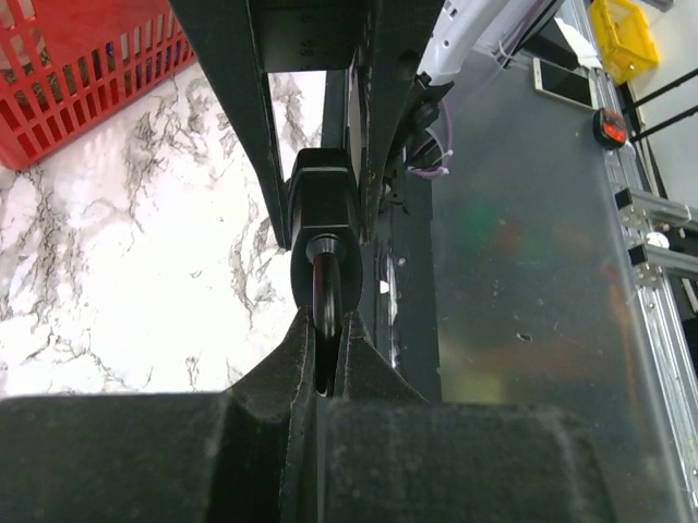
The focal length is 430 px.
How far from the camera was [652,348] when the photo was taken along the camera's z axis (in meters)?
0.654

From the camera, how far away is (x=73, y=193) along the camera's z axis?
0.425 meters

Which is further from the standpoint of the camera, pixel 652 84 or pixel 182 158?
pixel 652 84

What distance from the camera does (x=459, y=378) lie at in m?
0.507

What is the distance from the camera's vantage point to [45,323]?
37.6cm

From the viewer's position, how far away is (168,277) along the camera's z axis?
16.90 inches

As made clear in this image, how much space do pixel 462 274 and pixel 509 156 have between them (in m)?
0.250

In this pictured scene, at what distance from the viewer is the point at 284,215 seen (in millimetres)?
172

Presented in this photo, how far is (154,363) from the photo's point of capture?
0.397 m

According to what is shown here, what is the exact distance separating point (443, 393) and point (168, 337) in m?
0.305

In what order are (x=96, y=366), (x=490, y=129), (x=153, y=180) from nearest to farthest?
(x=96, y=366) → (x=153, y=180) → (x=490, y=129)

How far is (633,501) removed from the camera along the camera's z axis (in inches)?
21.12

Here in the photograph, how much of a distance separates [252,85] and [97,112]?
0.394 m

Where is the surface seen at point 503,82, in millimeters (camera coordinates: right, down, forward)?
(271, -330, 759)

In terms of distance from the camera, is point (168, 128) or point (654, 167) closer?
point (168, 128)

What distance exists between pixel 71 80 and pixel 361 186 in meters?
0.350

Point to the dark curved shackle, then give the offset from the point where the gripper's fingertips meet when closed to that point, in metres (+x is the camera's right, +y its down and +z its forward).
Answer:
(325, 294), offset (-0.002, -0.010, -0.022)

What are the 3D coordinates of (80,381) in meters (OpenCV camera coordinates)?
(-0.238, 0.101, 0.370)
